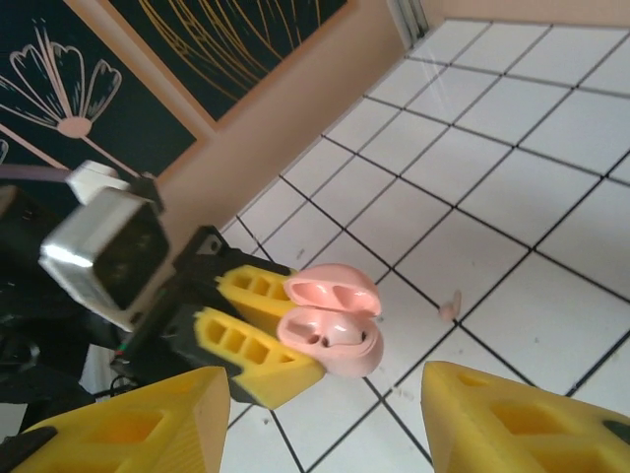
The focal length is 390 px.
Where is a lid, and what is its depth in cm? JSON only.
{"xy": [338, 288], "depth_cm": 16.9}
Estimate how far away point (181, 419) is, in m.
0.07
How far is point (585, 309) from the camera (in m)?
0.32
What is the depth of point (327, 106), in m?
0.73
